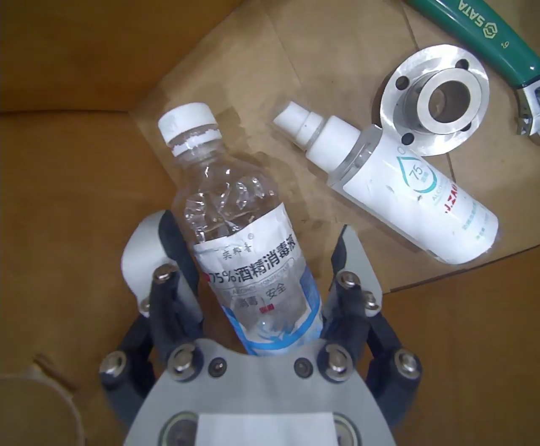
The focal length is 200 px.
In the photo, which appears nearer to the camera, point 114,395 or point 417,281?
point 114,395

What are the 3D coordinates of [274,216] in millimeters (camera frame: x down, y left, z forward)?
(-5, -7, 109)

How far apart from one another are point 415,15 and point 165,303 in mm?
197

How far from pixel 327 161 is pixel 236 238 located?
0.078 m

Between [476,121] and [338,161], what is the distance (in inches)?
3.27

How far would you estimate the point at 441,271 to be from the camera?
0.485ft

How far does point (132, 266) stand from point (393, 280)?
0.591 feet

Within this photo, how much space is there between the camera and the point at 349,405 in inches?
1.98

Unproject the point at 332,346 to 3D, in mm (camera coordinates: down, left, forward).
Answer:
(37, -21, 60)

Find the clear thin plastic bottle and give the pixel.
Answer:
(230, 199)

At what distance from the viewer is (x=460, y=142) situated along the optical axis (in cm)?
11.6

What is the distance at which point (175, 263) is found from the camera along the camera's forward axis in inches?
3.71

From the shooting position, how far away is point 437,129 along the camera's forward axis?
11.0 cm

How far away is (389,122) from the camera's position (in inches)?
4.86

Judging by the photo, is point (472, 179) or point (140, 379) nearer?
point (140, 379)

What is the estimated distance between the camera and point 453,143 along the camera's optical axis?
11.8 centimetres

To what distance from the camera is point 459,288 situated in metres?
0.135

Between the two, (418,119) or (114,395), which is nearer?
(114,395)
